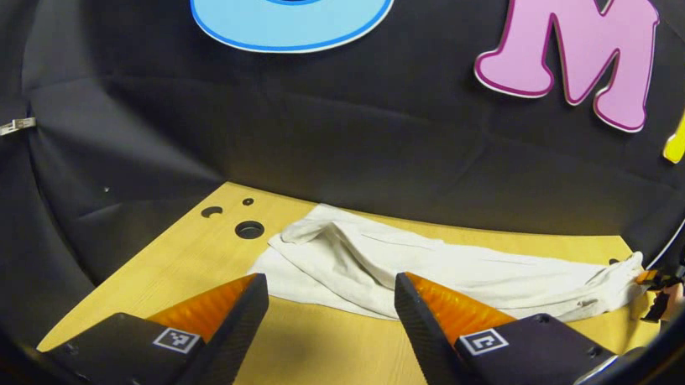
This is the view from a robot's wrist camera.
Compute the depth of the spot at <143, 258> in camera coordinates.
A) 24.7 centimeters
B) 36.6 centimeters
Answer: B)
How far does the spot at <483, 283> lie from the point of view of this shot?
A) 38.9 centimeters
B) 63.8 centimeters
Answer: A)
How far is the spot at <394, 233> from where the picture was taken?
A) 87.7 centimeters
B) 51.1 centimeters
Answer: B)
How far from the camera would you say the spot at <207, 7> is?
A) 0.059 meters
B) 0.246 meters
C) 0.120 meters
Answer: B)
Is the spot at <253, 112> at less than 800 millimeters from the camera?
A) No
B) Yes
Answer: B)
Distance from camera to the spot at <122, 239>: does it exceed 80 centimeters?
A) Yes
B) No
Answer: B)
